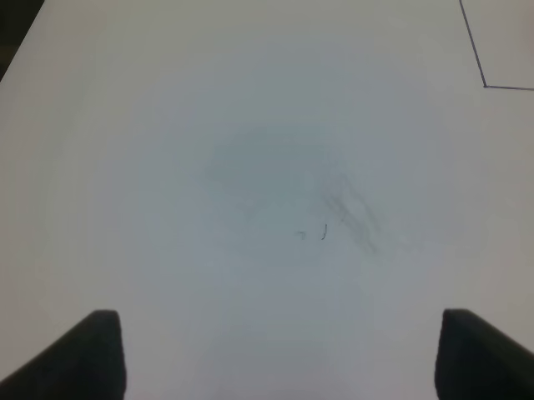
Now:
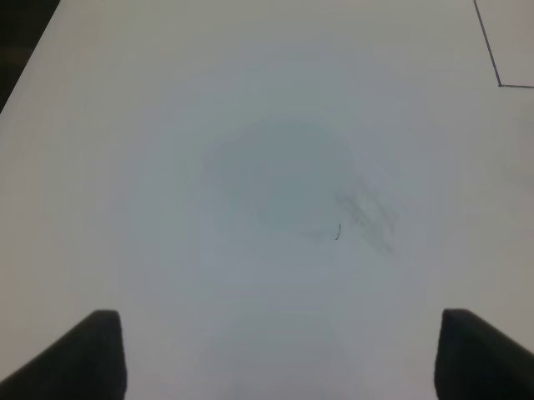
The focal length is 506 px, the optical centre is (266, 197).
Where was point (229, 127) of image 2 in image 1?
[218, 127]
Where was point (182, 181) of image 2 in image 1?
[171, 182]
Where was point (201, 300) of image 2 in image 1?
[191, 302]
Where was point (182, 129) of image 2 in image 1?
[171, 130]
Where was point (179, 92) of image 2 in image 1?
[168, 92]
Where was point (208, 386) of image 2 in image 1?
[199, 388]
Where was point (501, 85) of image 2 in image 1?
[486, 86]
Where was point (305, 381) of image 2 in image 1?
[295, 382]
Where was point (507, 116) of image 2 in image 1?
[492, 117]
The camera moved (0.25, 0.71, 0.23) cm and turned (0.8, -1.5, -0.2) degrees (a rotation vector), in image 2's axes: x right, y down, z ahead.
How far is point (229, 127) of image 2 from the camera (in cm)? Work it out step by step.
Match in image 1: (218, 127)
Lens distortion: small
Without the rotation = (218, 127) rotated by (-0.8, 1.5, 0.2) degrees = (232, 134)
Parallax in y = 134 - 127 = 7 px, too small to triangulate
Estimated depth ≈ 46.0 cm
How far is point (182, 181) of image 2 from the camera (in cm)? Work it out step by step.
Match in image 1: (171, 182)
Lens distortion: small
Without the rotation = (171, 182) rotated by (-0.8, 1.5, 0.2) degrees = (185, 189)
Parallax in y = 189 - 181 = 8 px, too small to triangulate
Estimated depth ≈ 42.6 cm
